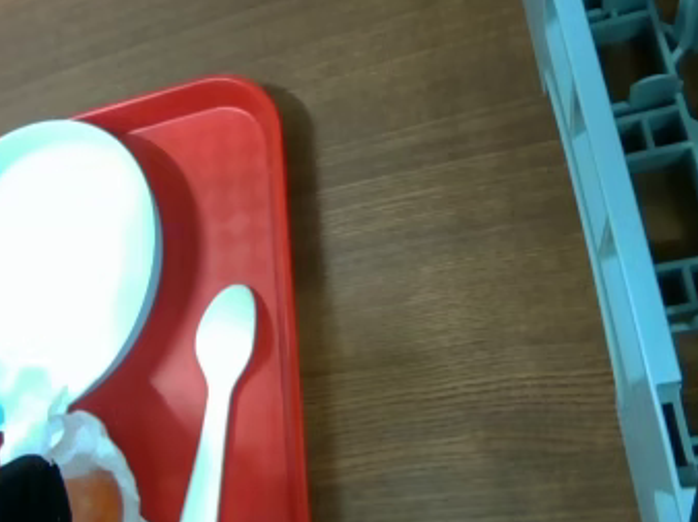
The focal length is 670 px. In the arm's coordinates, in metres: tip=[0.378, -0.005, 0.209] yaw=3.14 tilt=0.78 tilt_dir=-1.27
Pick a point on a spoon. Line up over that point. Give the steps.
Spoon: pixel (224, 343)
Going straight down, the gripper lands at: (515, 468)
Gap right in the image ≈ -0.143 m
Gap up in the image ≈ 0.060 m
Image right, in the arm's axes = (cos(yaw), sin(yaw)) = (cos(3.14), sin(3.14)) = (-1.000, 0.002)
Image up, in the arm's axes = (-sin(yaw), cos(yaw)) = (-0.002, -1.000)
Move = gap right × image right + gap up × image up = -0.143 × (-1.000, 0.002) + 0.060 × (-0.002, -1.000) = (0.143, -0.060) m
Goal = tip + move = (0.378, -0.005) + (0.143, -0.060) = (0.521, -0.065) m
Length of the move = √(0.143² + (-0.060)²) = 0.155 m
Lined up before moving (within 0.02 m)? 0.155 ≥ 0.02, so no
